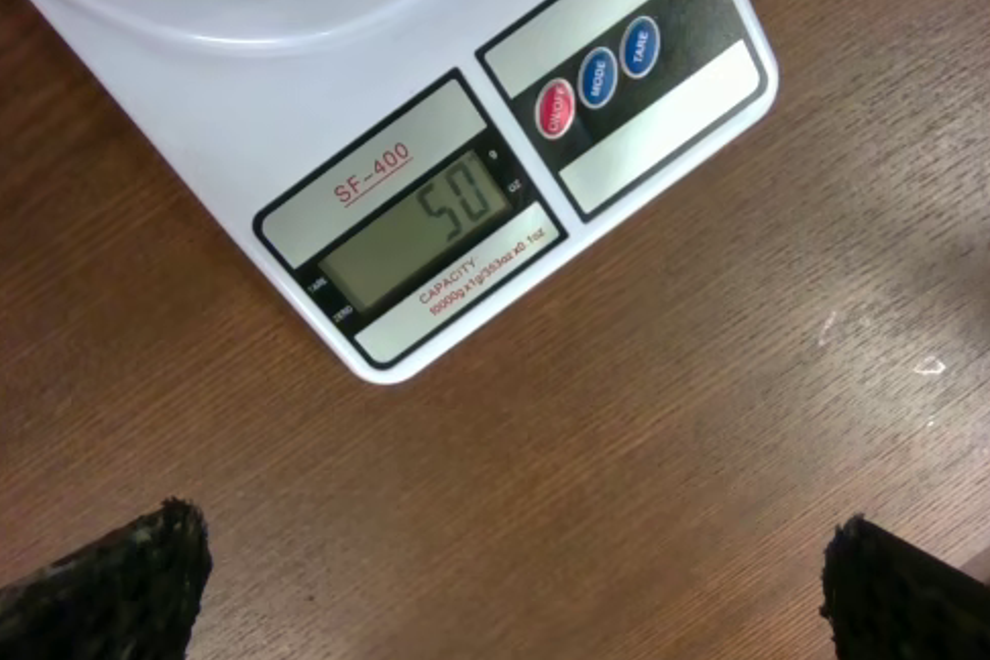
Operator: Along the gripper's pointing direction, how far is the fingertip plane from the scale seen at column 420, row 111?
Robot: 10.9 cm.
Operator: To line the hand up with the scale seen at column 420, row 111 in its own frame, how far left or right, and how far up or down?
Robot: Shift 2.8 cm left and 4.5 cm up.
